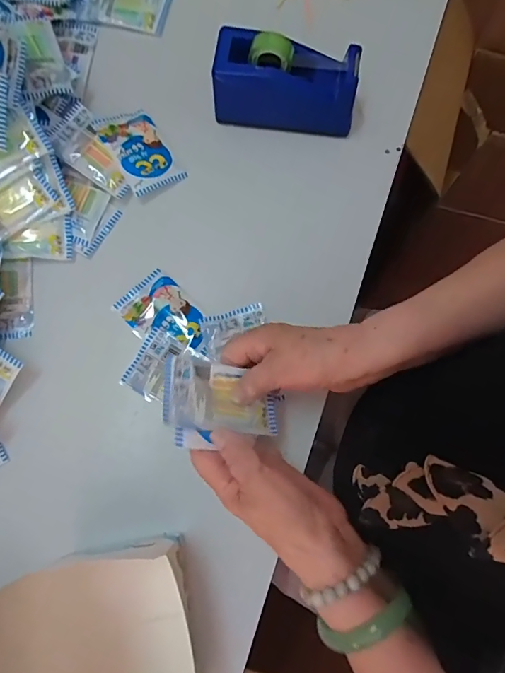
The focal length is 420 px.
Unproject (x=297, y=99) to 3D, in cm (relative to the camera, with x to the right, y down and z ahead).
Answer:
(4.5, -24.1, 45.9)

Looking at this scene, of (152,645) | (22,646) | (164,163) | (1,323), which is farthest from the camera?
(164,163)

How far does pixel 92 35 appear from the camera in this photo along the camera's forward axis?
0.53 metres

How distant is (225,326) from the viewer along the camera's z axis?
1.432 ft

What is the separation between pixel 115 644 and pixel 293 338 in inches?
11.85

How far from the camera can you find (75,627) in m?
0.32

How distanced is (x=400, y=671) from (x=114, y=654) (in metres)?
0.23

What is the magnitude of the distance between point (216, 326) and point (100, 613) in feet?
0.92

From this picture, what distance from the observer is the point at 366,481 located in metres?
0.33

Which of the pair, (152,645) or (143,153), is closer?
(152,645)

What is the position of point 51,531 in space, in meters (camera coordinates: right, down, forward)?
(-0.196, 0.191, 0.396)

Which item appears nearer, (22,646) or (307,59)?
(22,646)

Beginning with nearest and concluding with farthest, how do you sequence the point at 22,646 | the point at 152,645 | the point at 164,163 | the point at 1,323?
the point at 22,646
the point at 152,645
the point at 1,323
the point at 164,163

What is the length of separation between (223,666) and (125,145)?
53.4cm

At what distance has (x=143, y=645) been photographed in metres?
0.35

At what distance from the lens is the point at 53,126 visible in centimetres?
47.4

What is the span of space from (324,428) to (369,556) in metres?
0.25

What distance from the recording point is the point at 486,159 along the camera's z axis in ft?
1.66

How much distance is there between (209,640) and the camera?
37.4 centimetres

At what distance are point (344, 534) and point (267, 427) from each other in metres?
0.11

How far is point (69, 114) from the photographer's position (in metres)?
0.48

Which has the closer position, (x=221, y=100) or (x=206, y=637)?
(x=206, y=637)

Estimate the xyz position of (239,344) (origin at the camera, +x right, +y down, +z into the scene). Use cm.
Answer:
(-1.2, 0.8, 36.2)
